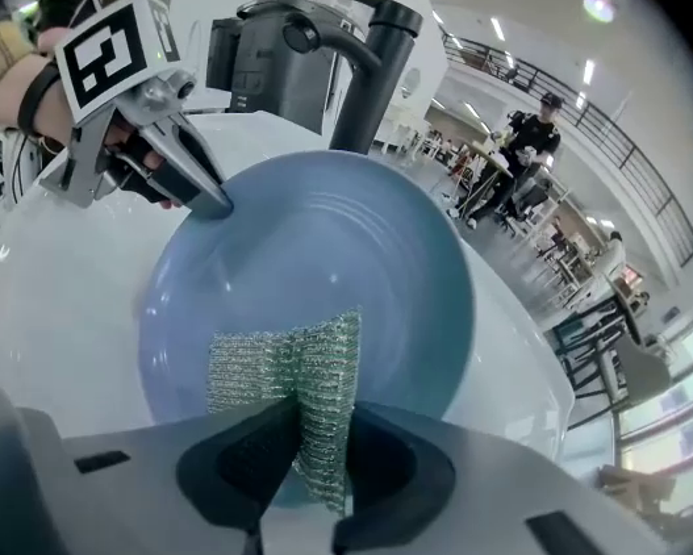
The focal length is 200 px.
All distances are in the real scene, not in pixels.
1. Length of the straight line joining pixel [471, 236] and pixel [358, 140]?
~210.5 cm
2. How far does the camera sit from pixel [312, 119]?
I'd say 97.8 cm.
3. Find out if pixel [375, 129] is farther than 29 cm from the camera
No.
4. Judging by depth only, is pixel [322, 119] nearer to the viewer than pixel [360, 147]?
No.
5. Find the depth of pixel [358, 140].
The depth is 17.2 cm.
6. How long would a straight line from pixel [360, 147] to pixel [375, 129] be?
Roughly 2.3 cm.
